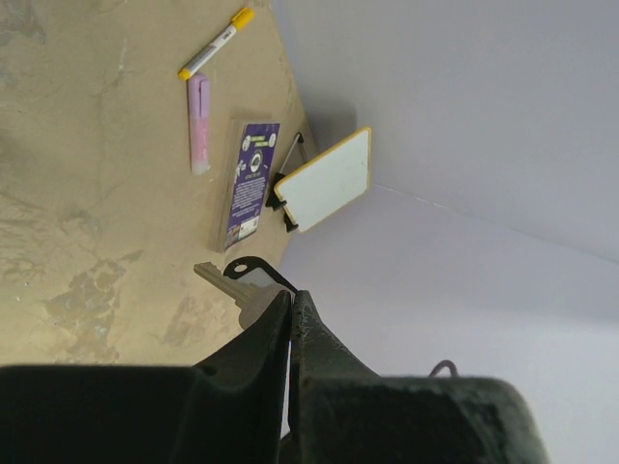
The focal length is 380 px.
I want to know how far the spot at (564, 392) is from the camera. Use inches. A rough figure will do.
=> around 33 in
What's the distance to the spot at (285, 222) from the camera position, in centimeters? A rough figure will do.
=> around 86 cm
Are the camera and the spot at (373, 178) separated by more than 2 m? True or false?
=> false
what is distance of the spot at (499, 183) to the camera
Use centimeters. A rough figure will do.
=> around 74 cm
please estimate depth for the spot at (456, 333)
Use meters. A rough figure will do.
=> around 0.89 m
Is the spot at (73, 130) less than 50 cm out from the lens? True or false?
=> true
